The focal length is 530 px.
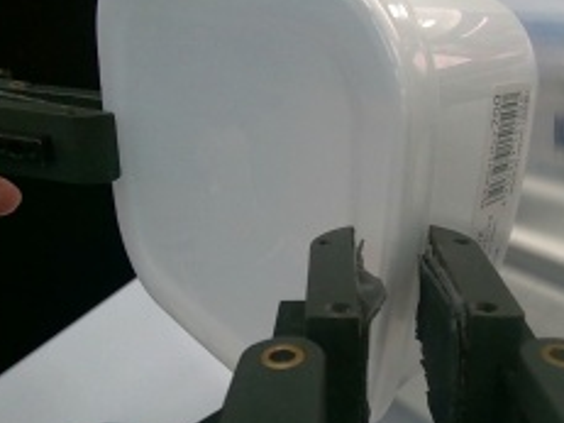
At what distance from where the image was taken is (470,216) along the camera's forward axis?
0.127 meters

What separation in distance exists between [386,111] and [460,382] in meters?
0.049

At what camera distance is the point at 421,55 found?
9.3 centimetres

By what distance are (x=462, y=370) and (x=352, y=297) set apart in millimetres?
19

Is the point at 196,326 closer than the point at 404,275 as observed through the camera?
No

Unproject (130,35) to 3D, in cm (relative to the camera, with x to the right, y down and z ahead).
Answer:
(-4.7, -5.5, 17.7)

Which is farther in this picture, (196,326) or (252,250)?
(196,326)

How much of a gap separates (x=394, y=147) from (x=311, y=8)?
0.033 m

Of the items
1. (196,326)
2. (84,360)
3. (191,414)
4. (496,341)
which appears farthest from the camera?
(84,360)

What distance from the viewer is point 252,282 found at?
0.547ft

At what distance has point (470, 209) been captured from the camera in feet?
0.410

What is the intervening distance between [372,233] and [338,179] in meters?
0.017

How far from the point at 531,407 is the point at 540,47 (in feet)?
0.436

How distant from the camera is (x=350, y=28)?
0.323ft

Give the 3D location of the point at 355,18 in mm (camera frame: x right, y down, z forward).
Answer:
(13, -35, 97)

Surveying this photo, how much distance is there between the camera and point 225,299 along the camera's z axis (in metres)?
0.179

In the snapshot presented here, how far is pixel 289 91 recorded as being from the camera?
12.5 centimetres

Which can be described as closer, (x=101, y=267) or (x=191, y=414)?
(x=191, y=414)

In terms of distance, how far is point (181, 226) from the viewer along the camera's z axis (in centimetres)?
18.5

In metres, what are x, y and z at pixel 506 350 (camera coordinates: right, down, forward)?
(0.031, 0.019, 0.070)

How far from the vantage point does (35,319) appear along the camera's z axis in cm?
120.4

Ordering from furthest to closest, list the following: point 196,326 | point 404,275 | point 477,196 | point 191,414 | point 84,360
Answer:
1. point 84,360
2. point 191,414
3. point 196,326
4. point 477,196
5. point 404,275
